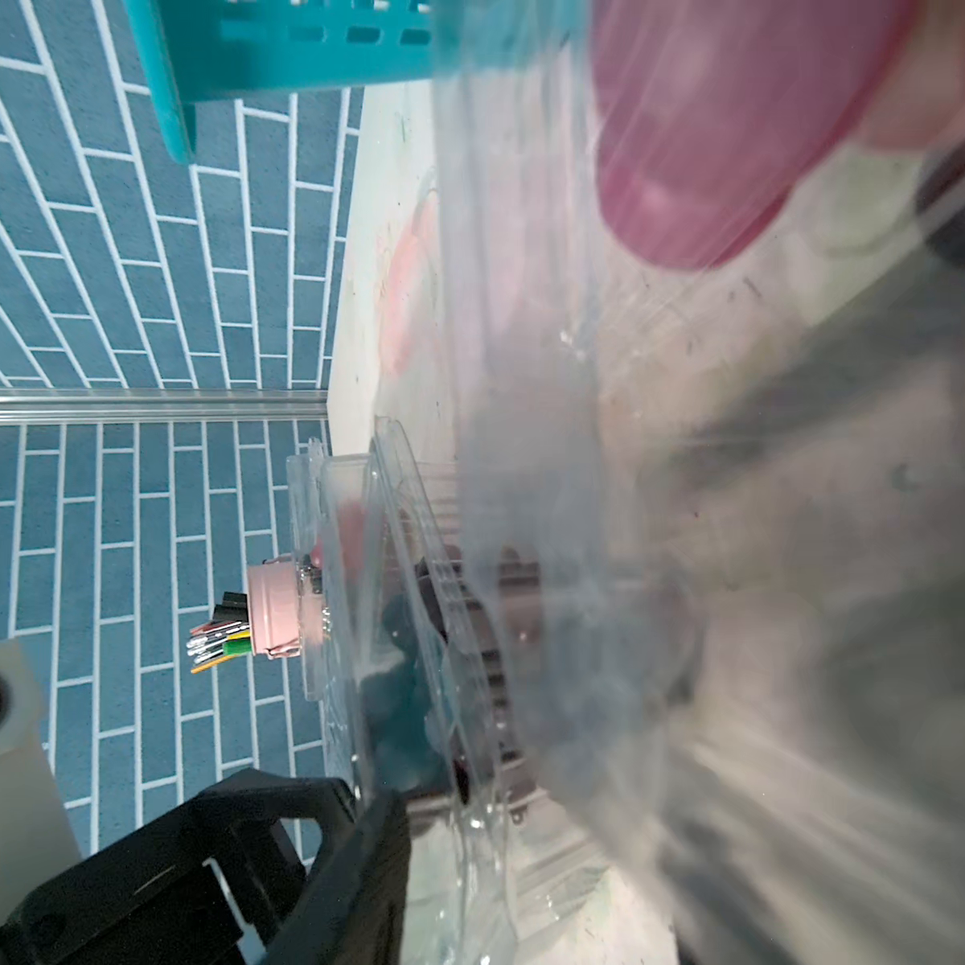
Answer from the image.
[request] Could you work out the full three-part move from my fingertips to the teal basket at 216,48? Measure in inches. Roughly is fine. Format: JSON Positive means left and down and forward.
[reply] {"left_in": 3, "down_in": -5, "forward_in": 5}
